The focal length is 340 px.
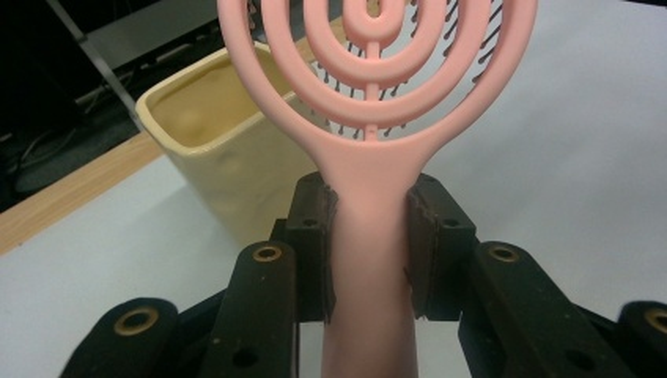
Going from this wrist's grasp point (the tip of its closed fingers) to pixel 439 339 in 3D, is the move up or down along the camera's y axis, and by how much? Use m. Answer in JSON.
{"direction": "down", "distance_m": 0.075}

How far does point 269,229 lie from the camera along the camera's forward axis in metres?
0.201

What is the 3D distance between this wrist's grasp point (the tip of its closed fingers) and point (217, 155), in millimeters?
76

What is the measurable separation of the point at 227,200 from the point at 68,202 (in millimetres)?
279

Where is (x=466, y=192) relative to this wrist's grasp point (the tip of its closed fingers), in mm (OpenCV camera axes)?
(86, -5, 131)

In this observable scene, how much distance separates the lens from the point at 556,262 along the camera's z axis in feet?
0.661

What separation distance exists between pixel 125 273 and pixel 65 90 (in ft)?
4.851

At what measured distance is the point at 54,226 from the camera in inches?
11.83

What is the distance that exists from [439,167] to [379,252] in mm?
200

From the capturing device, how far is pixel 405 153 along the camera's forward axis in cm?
8.0

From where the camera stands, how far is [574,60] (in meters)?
0.317

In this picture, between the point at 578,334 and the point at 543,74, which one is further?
the point at 543,74

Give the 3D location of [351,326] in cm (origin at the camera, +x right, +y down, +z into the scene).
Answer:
(0.4, 3.3, 8.2)

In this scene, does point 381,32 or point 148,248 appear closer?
point 381,32

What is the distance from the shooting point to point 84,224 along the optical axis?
29.4cm

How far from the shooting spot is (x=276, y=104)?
0.251ft

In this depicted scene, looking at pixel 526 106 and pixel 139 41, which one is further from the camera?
pixel 139 41

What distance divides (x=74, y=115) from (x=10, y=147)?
1.662 ft

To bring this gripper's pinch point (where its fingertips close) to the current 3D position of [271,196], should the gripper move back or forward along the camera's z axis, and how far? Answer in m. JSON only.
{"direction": "forward", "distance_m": 0.072}

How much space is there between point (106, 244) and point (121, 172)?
11.6 cm

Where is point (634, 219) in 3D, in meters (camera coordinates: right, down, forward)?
(0.187, 0.019, 0.210)

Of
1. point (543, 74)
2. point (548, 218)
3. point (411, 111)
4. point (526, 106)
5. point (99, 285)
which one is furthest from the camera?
point (543, 74)

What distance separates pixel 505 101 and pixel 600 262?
0.511 feet

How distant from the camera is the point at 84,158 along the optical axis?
4.813ft

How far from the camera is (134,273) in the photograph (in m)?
0.251

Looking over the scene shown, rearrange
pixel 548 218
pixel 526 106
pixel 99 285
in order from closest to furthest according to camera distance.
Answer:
pixel 548 218
pixel 99 285
pixel 526 106

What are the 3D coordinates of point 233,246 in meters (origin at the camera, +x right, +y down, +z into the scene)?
(-0.073, 0.042, 0.251)
